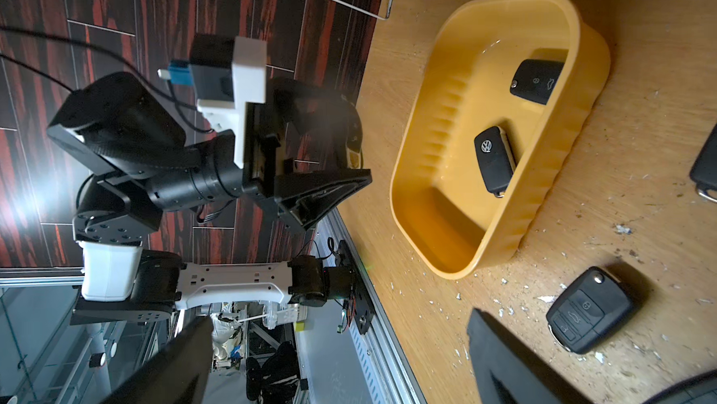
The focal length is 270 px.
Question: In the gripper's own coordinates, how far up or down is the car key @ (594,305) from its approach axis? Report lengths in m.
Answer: Down by 0.078 m.

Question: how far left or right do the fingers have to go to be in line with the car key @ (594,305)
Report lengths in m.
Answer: Right by 0.186 m.

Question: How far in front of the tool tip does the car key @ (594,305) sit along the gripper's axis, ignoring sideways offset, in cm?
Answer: Approximately 7.4 cm.

